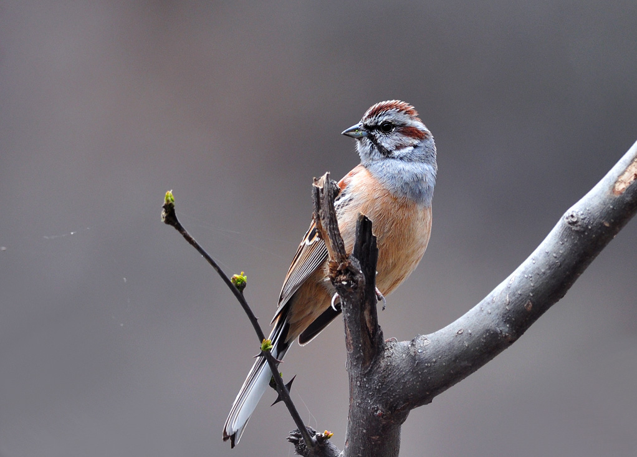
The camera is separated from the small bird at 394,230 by 0.328 metres.
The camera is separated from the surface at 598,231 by 0.241 metres.
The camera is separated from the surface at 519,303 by 0.252 metres.
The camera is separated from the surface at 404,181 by 0.337 metres.
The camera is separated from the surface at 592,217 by 0.241 metres.
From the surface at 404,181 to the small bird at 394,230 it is 0.024 metres.
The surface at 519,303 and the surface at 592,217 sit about 0.036 metres from each other.
